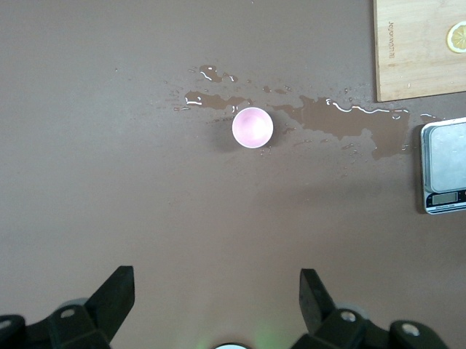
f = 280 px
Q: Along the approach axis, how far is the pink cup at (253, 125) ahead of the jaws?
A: Approximately 0.415 m.
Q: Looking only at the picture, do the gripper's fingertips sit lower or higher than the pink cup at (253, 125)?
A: Lower.
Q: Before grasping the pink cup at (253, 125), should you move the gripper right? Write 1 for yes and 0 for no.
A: 1
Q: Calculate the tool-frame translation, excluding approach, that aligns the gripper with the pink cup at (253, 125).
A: 0.045 m to the right, 0.131 m up.
